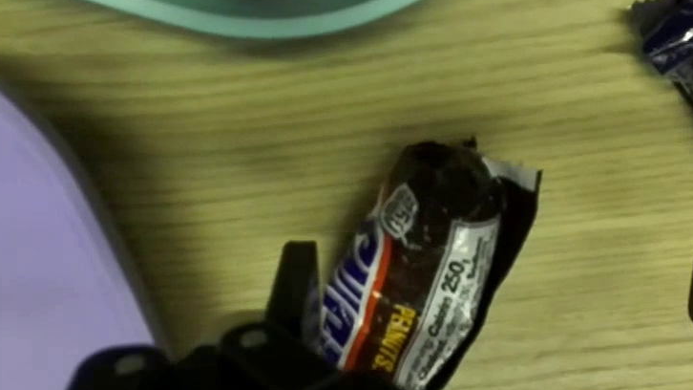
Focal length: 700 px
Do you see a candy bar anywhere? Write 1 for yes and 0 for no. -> 1
